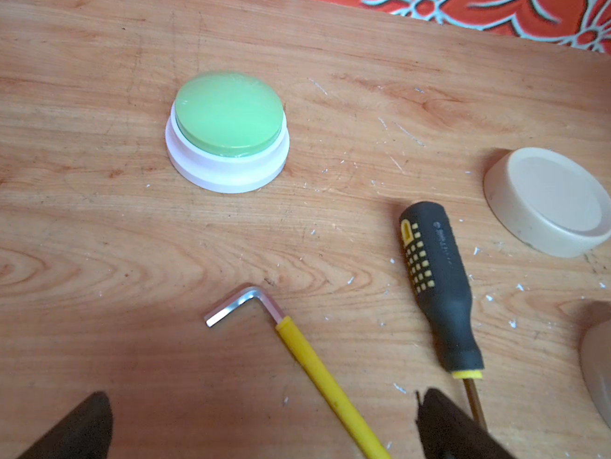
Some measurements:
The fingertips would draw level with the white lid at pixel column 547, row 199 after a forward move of 5.8 inches.
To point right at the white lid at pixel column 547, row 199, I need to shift 8.1 inches right and 0.1 inches up.
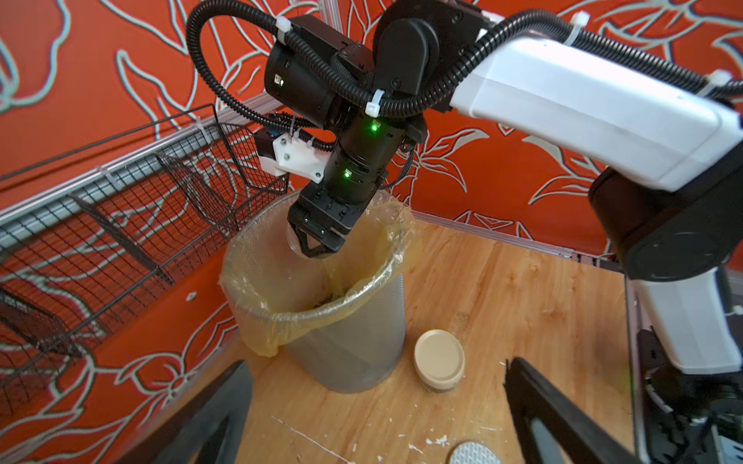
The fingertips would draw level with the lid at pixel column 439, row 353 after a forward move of 9.0 inches.
